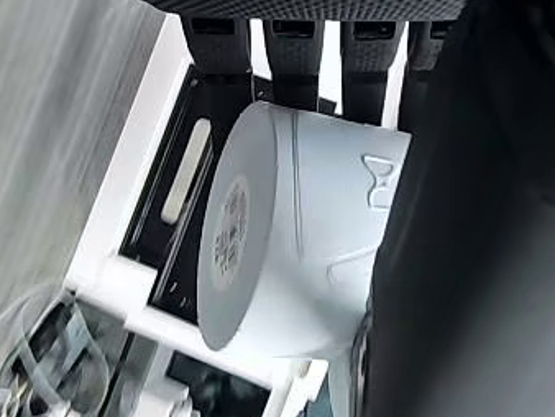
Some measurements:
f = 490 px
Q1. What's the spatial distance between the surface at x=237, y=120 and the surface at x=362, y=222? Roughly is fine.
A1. 5 centimeters.

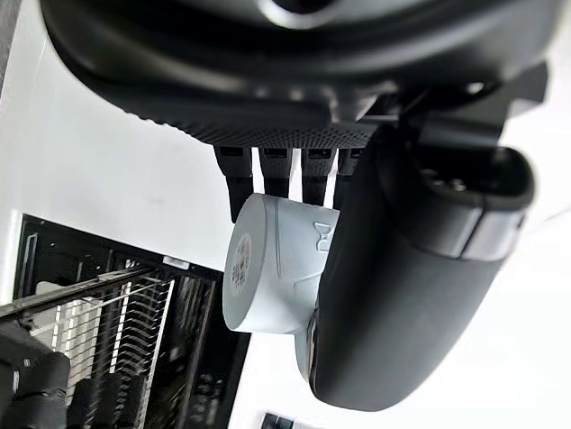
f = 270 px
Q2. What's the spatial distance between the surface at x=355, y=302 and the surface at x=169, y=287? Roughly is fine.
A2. 63 centimeters.

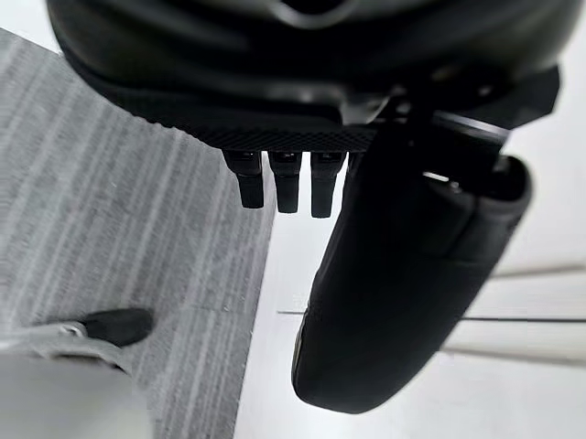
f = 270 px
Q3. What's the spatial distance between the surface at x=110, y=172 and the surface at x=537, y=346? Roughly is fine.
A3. 67 centimeters.

